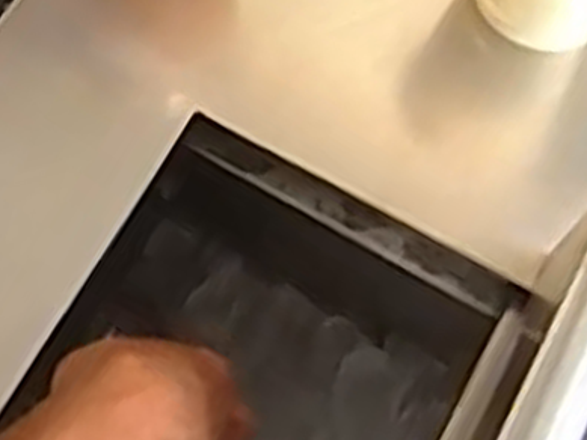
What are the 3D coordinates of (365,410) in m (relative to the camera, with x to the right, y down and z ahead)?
(0.039, 0.103, 0.674)

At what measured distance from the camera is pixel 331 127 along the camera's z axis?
611 millimetres

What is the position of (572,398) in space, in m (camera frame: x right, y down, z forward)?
(0.091, 0.058, 0.411)

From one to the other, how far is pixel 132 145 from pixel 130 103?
0.026m

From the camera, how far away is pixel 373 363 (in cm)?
68.5

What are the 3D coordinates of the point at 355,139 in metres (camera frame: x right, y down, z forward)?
(0.031, -0.041, 0.612)

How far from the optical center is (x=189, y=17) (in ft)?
1.978

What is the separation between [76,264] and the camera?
0.738 m

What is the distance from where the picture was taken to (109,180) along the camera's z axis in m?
0.735

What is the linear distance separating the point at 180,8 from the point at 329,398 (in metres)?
0.232

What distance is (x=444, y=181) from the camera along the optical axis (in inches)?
23.96

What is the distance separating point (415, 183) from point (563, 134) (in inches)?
2.99

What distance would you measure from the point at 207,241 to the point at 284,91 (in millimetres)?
150

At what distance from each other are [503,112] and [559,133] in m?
0.028

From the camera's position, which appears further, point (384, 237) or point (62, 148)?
point (62, 148)

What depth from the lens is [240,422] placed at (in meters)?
0.491

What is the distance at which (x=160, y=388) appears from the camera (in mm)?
430

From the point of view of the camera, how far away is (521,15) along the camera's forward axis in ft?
1.792

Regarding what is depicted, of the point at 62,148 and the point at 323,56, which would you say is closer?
the point at 323,56

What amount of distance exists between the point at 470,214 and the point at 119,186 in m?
0.228

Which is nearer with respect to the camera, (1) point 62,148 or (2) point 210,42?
(2) point 210,42
